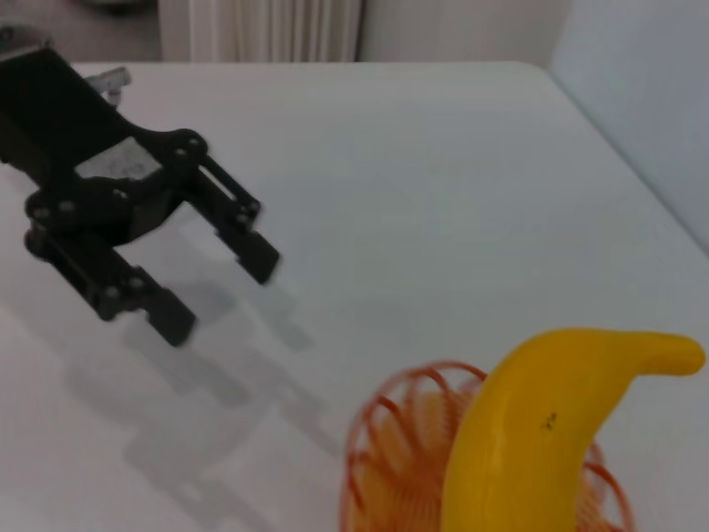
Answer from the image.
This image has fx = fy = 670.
how much farther is the spot at x=22, y=181 compared to the spot at x=157, y=169
Answer in millimeters. Answer in a sentence.
Answer:
The gap is 167 mm.
What's the as-the-crow-flies distance from the spot at x=140, y=307 to the spot at x=112, y=300? Answer in millimeters. Tell me briefly.
Answer:
Close to 12 mm.
what depth is the spot at x=112, y=300 at
Answer in millimeters. Tell me briefly.
Answer:
Roughly 256 mm from the viewpoint.
What depth does the camera see the spot at x=58, y=349 at? Answer in millimeters. Tell me briefly.
Answer:
362 mm from the camera.
Find the distance between the spot at x=51, y=170 and the camera. Answer in millimeters. Answer in a sentence.
Answer:
I'd estimate 272 mm.
Out of the spot at x=38, y=29 and the spot at x=140, y=307, which is closer in? Answer in a sentence.
Answer:
The spot at x=140, y=307 is closer to the camera.
